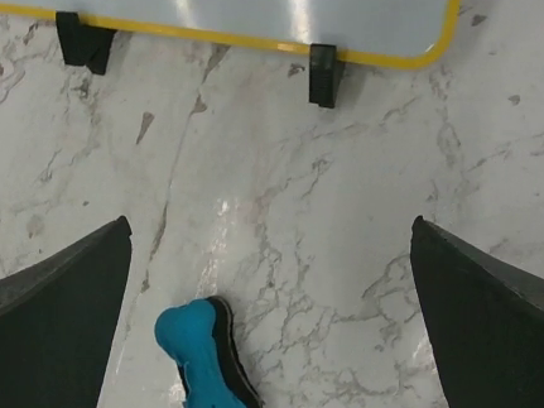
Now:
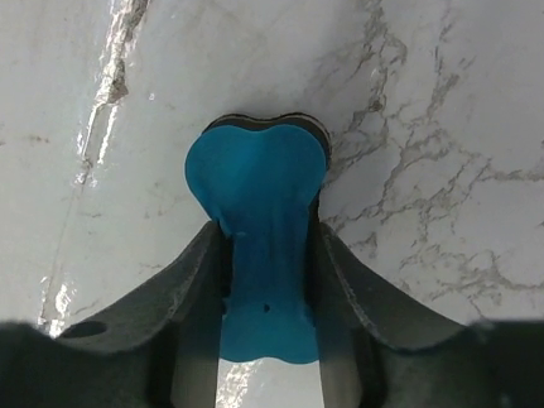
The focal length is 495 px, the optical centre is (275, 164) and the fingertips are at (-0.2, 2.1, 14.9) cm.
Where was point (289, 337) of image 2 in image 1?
out of view
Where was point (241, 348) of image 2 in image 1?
out of view
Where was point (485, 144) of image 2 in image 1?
[331, 301]
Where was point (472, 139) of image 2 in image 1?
[323, 299]
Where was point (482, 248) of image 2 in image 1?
[344, 366]
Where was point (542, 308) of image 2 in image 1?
out of view
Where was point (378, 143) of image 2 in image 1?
[274, 305]
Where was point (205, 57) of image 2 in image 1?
[185, 266]
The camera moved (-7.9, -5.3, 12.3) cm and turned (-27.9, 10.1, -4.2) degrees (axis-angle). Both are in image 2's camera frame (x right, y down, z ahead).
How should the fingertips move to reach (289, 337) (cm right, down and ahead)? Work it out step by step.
In image 1: out of view, so can't triangulate
Depth ≈ 13.8 cm
Right of the camera = (x − centre x) × depth / focal length = (289 − 275) × 13.8 / 495 = 0.4 cm
Down from the camera = (y − centre y) × depth / focal length = (337 − 164) × 13.8 / 495 = 4.8 cm
Offset = (right, down, depth) − fingertips = (0.4, 4.8, 13.8) − (-0.2, 2.1, 14.9) = (0.6, 2.7, -1.1) cm
Would the fingertips close on that exact spot? maybe
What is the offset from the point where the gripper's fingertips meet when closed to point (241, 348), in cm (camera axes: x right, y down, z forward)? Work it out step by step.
In image 1: out of view, so can't triangulate
Depth ≈ 14.0 cm
Right of the camera = (x − centre x) × depth / focal length = (241 − 275) × 14.0 / 495 = -1.0 cm
Down from the camera = (y − centre y) × depth / focal length = (348 − 164) × 14.0 / 495 = 5.2 cm
Offset = (right, down, depth) − fingertips = (-1.0, 5.2, 14.0) − (-0.2, 2.1, 14.9) = (-0.8, 3.1, -0.9) cm
Would the fingertips close on that exact spot? maybe
